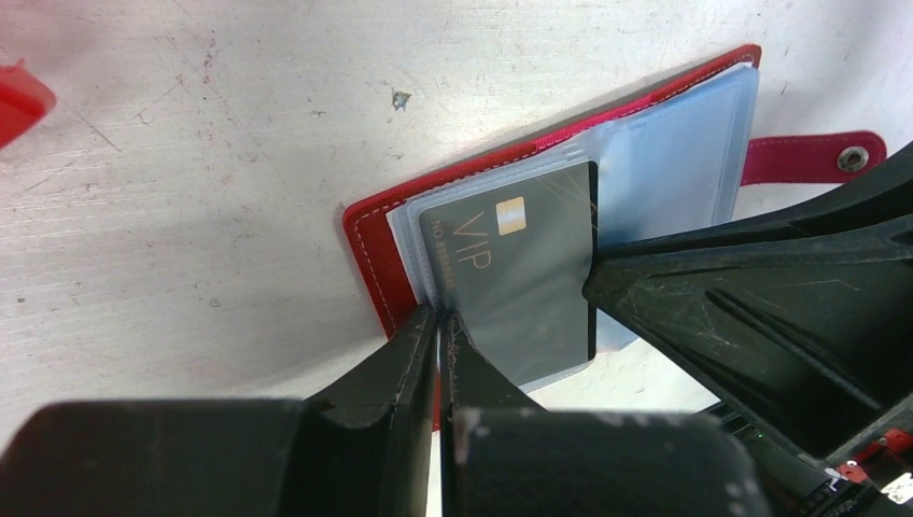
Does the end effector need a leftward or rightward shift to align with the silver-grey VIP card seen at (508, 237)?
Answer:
Right
